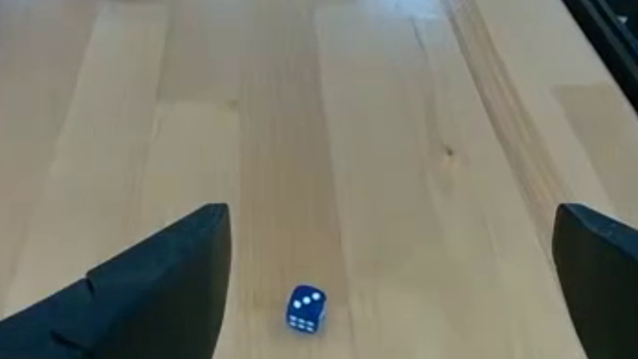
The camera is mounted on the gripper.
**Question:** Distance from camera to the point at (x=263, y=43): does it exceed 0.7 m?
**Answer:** No

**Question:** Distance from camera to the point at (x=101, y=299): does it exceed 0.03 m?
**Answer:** Yes

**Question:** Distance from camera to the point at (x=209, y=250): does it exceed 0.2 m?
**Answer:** No

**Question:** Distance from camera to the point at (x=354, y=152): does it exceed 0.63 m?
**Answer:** No

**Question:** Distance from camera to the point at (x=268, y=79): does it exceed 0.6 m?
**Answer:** No

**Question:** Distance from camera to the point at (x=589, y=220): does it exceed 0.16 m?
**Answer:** No

